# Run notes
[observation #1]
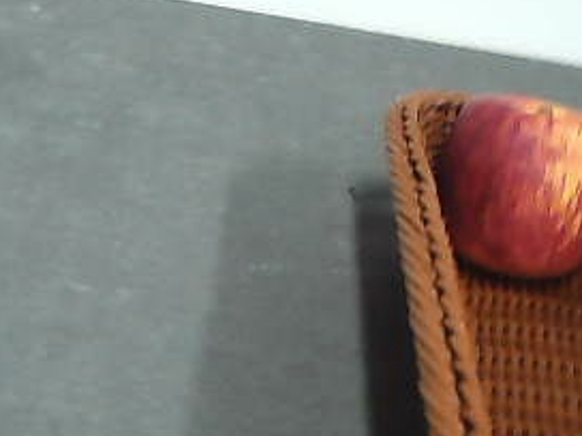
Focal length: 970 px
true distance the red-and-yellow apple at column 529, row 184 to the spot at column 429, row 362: 13.4 centimeters
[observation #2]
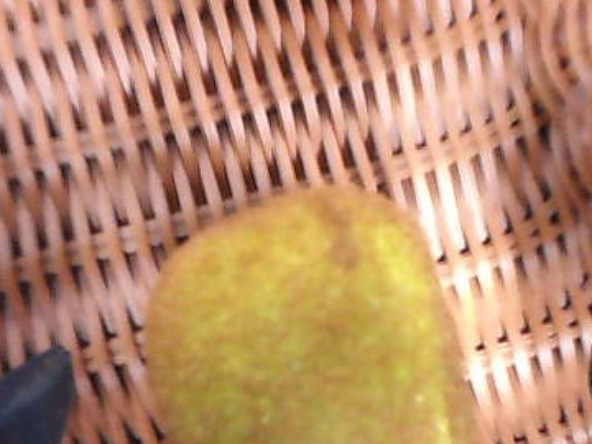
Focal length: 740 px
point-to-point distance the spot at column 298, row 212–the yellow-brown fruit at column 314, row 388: 2.7 centimeters
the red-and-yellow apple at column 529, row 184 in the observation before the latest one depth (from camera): 38.0 centimeters
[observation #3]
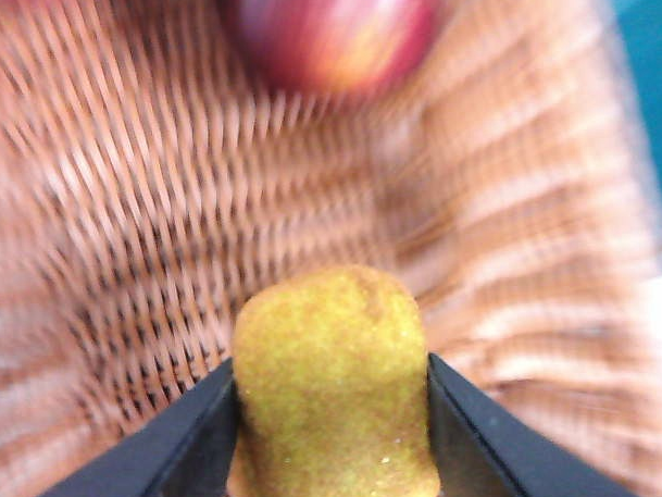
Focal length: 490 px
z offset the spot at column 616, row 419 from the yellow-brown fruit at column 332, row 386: 3.4 centimeters
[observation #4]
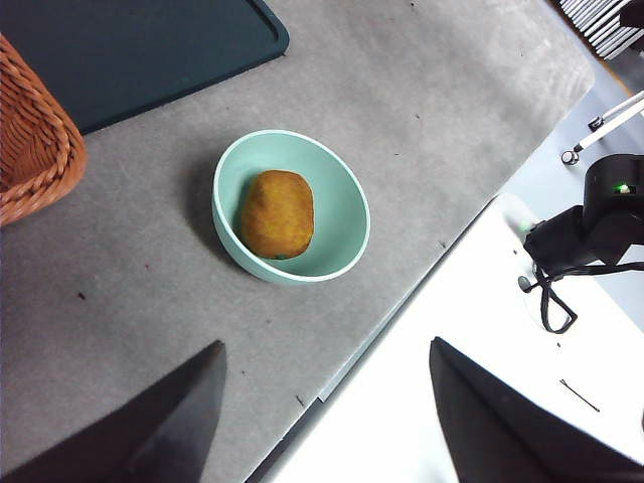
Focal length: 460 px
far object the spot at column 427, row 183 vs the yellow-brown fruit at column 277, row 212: The spot at column 427, row 183
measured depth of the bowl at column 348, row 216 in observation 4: 36.5 centimeters
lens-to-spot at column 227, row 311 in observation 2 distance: 11.4 centimeters
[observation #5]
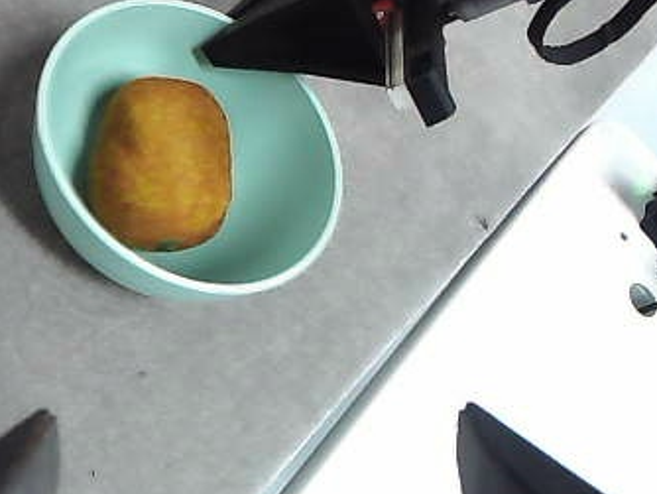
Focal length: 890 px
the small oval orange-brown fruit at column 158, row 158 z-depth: 31.9 centimeters
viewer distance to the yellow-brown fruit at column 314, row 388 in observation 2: 11.2 centimeters
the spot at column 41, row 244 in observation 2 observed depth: 16.0 centimeters
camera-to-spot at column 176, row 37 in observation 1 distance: 65.1 centimeters
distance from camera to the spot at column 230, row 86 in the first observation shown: 58.6 centimeters
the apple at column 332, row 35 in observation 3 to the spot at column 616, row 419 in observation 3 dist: 13.5 centimeters
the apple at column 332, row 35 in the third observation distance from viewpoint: 13.4 centimeters
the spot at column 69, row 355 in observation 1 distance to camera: 32.9 centimeters
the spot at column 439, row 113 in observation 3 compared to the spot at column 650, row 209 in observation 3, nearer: The spot at column 439, row 113 in observation 3
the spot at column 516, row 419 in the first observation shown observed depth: 33.0 centimeters
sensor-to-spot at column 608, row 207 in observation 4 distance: 41.2 centimeters
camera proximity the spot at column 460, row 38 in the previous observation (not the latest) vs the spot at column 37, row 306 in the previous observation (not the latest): The spot at column 37, row 306 in the previous observation (not the latest)
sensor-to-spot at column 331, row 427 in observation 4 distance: 33.1 centimeters
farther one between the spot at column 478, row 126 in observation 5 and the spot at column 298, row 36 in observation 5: The spot at column 478, row 126 in observation 5
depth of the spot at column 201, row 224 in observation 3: 18.0 centimeters
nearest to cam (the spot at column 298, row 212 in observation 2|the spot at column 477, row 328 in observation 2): The spot at column 298, row 212 in observation 2
